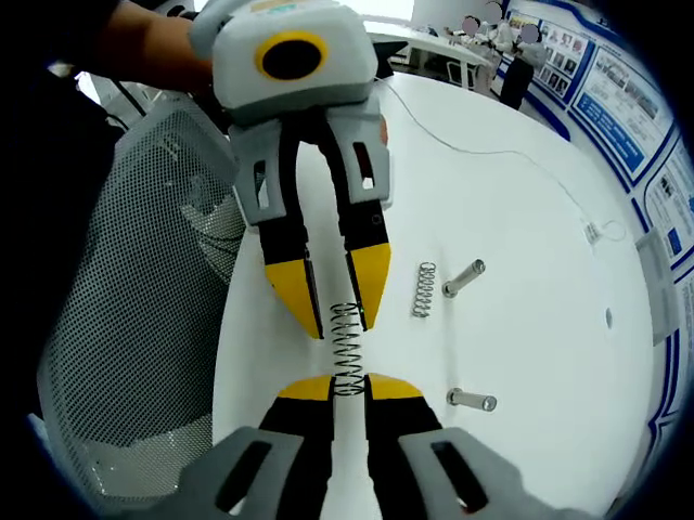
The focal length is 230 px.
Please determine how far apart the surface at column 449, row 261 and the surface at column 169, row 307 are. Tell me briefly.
Looks like 28.2 centimetres.
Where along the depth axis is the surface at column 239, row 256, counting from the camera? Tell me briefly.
Somewhere near 21.6 centimetres.
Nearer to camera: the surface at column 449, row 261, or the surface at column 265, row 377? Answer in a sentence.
The surface at column 265, row 377 is in front.
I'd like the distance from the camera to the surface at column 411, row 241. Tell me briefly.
Close to 23.1 centimetres.
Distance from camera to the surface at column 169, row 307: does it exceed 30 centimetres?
No.
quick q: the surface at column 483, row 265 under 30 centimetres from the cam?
Yes.
